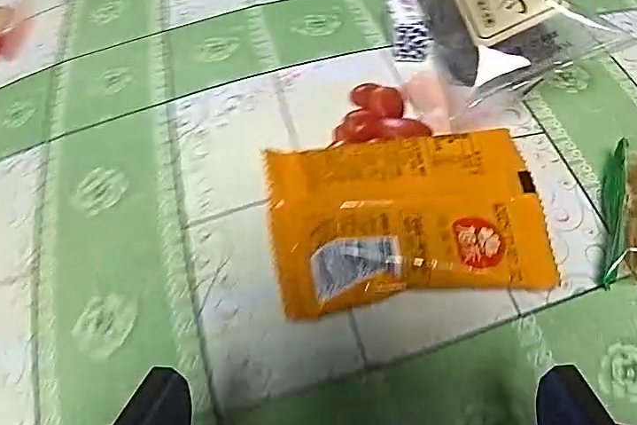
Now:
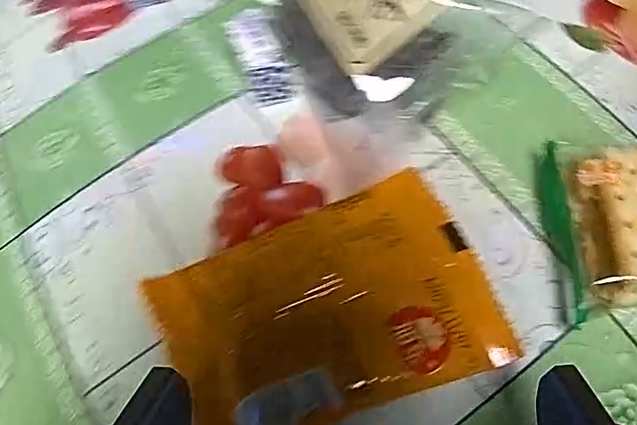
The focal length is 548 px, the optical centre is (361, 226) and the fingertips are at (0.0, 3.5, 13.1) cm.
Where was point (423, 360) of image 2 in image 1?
[476, 259]
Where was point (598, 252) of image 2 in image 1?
out of view
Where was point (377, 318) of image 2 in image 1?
[449, 219]
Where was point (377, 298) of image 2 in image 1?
[452, 205]
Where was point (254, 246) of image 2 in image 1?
[366, 147]
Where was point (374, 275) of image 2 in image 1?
[454, 189]
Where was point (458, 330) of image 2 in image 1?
[511, 247]
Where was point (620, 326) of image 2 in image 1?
out of view
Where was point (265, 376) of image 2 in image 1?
[346, 234]
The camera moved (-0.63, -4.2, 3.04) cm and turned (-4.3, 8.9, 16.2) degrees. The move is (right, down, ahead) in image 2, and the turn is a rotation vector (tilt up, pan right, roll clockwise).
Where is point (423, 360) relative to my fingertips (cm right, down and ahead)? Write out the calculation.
Match in image 1: (476, 259)
Lens distortion: small
With the camera's turn undone = (476, 259) rotated by (4.3, -8.9, -16.2) degrees = (389, 197)
Shift in y = 197 - 360 = -163 px
Pixels from centre = 197 - 226 = -29 px
Depth = (focal length * move down - pixels from centre * move ahead) / shift = (548 * (-4.2) - (-29) * 3.04) / (-163) = (-2301.6 - (-88.16)) / (-163) = -2213.44 / (-163) = 13.6 cm
Right of the camera = (x - centre x) * depth / focal length = (423 - 361) * 13.6 / 548 = 1.5 cm
Down from the camera = (y - centre y) * depth / focal length = (360 - 226) * 13.6 / 548 = 3.3 cm
Offset = (right, down, depth) - fingertips = (1.5, 3.3, 13.6) - (0.0, 3.5, 13.1) = (1.5, -0.2, 0.5) cm
Would closing now pinch that exact spot? maybe
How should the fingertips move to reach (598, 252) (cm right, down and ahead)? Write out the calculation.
Match in image 1: out of view, so can't triangulate
Estimated depth: about 14.5 cm
Right of the camera: about 6.7 cm
Down from the camera: about 0.7 cm
Offset = (right, down, depth) - fingertips = (6.7, 0.7, 14.5) - (0.0, 3.5, 13.1) = (6.7, -2.8, 1.4) cm
Would closing now pinch that exact spot? no
